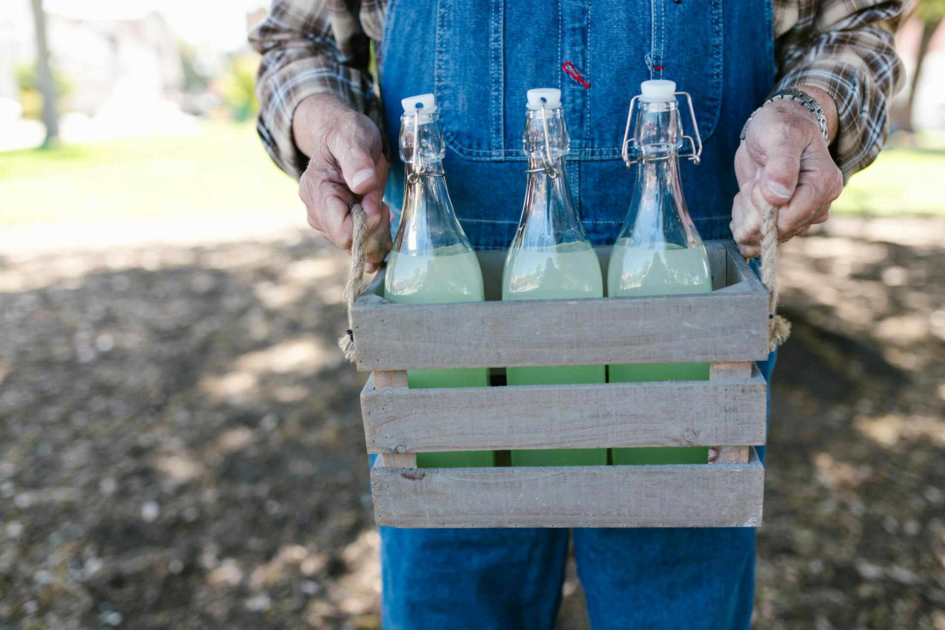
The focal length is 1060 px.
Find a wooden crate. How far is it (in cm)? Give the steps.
Location: (569, 406)
Edge pixels: (362, 412), (765, 397)
Size in pixels = √((765 - 362)² + (412 - 397)²) = 403 px
Actual size ≈ 31.9 cm
Depth = focal length × actual size / size in pixels = 1060 × 31.9 / 403 = 83.9 cm
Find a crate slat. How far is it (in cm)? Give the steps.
Location: (567, 328)
Edge pixels: (354, 336), (766, 316)
Size in pixels = √((766 - 354)² + (336 - 316)²) = 412 px
Actual size ≈ 31.6 cm
Depth = focal length × actual size / size in pixels = 1060 × 31.6 / 412 = 81.3 cm
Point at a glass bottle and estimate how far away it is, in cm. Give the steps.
Location: (658, 247)
Edge pixels: (658, 80), (658, 463)
Size in pixels = 463 - 80 = 383 px
Actual size ≈ 33.2 cm
Depth = focal length × actual size / size in pixels = 1060 × 33.2 / 383 = 91.9 cm
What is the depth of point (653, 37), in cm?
99.3
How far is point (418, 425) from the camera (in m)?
0.85
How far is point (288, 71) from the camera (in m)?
1.12
